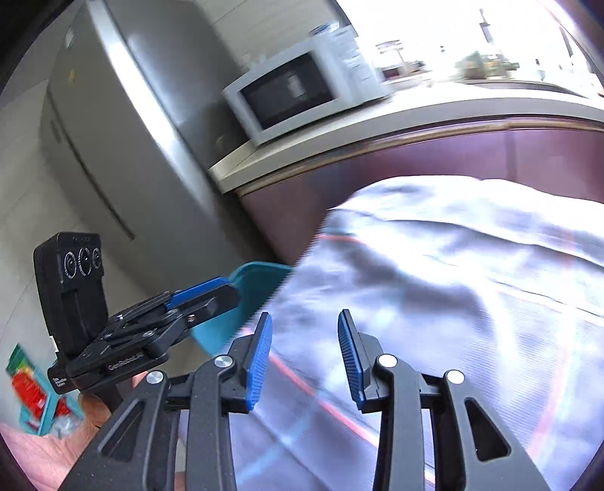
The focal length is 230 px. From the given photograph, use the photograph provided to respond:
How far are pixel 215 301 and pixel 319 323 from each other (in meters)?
0.094

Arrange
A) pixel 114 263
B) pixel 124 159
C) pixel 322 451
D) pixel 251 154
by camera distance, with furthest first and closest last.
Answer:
pixel 114 263
pixel 251 154
pixel 124 159
pixel 322 451

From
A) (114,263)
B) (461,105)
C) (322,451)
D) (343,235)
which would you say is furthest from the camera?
(114,263)

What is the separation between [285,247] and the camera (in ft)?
2.396

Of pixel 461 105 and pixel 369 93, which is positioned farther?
pixel 369 93

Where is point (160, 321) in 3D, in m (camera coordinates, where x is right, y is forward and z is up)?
(-0.090, 0.122, -0.038)

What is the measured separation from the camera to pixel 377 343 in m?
0.092

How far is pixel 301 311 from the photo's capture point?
22.1 cm

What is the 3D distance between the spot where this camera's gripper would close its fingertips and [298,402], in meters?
0.075

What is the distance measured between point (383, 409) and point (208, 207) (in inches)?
24.93

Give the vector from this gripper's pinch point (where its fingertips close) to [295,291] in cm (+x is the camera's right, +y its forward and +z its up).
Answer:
(-1.0, 11.9, 0.4)

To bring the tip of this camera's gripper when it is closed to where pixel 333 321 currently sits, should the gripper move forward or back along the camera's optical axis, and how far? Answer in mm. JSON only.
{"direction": "forward", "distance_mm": 66}

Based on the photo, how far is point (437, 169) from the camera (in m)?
0.418

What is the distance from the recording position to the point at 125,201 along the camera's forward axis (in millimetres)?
632

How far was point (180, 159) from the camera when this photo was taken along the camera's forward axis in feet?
1.677

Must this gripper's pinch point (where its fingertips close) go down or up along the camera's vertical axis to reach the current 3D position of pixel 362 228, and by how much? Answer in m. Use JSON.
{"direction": "up", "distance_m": 0.074}

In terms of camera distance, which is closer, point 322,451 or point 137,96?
point 322,451

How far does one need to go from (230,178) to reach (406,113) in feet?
1.535

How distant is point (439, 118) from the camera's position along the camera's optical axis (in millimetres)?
340

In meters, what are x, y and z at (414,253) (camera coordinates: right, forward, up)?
(0.103, 0.199, 0.007)

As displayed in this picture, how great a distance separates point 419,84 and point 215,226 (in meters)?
0.738

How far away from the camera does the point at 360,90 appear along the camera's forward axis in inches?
19.90

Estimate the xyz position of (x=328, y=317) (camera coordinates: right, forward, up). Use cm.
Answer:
(2.2, 20.1, -5.0)

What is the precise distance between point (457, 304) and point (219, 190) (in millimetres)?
650

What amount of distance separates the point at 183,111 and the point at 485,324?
2.587 feet

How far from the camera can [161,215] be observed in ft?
2.076

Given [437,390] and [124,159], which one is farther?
[124,159]
